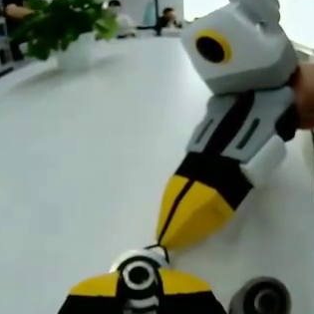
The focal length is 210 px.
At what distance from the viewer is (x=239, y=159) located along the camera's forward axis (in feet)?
0.386

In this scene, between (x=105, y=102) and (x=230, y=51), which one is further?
(x=105, y=102)

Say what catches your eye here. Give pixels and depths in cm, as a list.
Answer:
- spare wheel [261,303]: 9.5 cm

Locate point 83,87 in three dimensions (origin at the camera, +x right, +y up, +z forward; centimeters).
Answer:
(-17.2, 16.8, 46.8)

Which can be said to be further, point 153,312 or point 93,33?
point 93,33

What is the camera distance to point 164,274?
96 mm

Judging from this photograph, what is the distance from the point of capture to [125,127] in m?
0.298

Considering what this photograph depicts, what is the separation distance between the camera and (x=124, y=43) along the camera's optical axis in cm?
123.0

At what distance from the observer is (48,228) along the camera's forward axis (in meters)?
0.160

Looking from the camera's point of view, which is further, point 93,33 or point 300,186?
point 93,33

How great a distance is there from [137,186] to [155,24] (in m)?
1.946

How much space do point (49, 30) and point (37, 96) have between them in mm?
237

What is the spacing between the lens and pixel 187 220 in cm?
12.2

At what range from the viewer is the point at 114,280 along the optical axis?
3.55 inches

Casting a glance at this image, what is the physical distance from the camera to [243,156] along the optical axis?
11.7cm

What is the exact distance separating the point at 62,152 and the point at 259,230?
242mm

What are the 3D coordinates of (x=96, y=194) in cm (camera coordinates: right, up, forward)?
(-5.8, -3.6, 19.5)

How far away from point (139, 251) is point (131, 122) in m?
0.217
